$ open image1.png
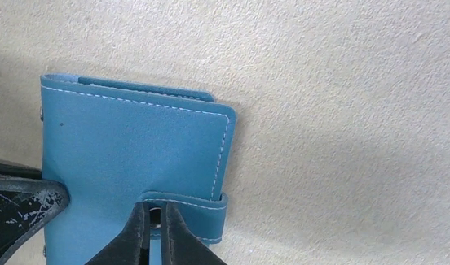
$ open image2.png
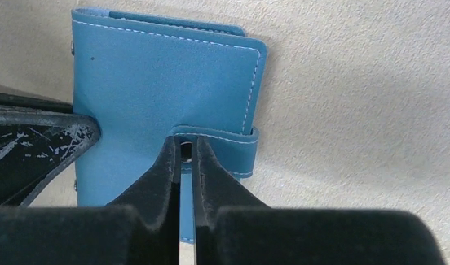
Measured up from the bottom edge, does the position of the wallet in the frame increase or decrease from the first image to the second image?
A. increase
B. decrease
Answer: A
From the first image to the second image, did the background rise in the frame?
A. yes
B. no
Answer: A
